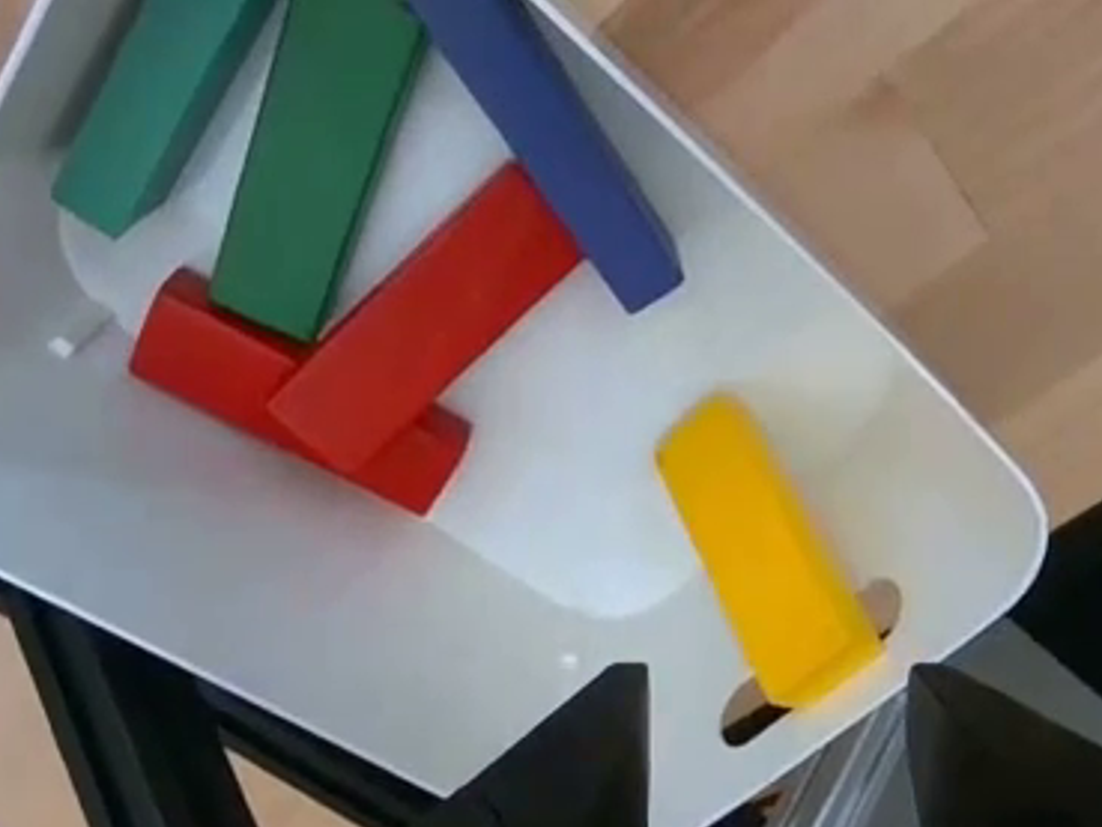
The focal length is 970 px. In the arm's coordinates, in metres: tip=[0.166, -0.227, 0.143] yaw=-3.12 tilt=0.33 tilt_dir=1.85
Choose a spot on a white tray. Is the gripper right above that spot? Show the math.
White tray: pixel (942, 473)
Spot straight below the gripper: (679, 289)
Gap right in the picture: about 0.056 m
Gap up in the picture: about -0.038 m
Picture right, in the arm's axes = (cos(yaw), sin(yaw)) = (cos(-3.12), sin(-3.12)) = (-1.000, -0.022)
Picture up, in the arm's axes = (-sin(yaw), cos(yaw)) = (0.022, -1.000)
Move = gap right * picture right + gap up * picture up = 0.056 * (-1.000, -0.022) + (-0.038) * (0.022, -1.000) = (-0.057, 0.037) m
New position = tip + move = (0.166, -0.227) + (-0.057, 0.037) = (0.109, -0.190) m
Length of the move = sqrt((-0.057)^2 + 0.037^2) = 0.068 m
Lined up (within 0.02 m)? 0.068 >= 0.02, so no
